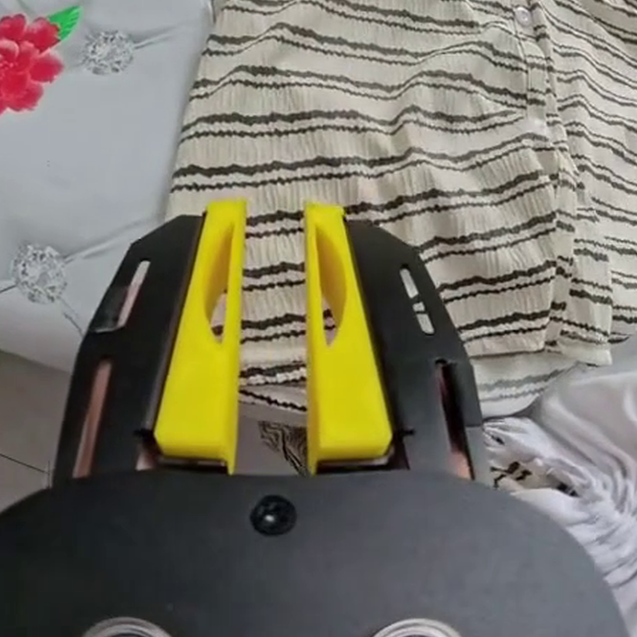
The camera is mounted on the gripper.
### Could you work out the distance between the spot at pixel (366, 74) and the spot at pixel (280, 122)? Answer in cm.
about 8.3 cm

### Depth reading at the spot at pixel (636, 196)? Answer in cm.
about 31.9 cm

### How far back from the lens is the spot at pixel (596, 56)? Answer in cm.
about 31.1 cm

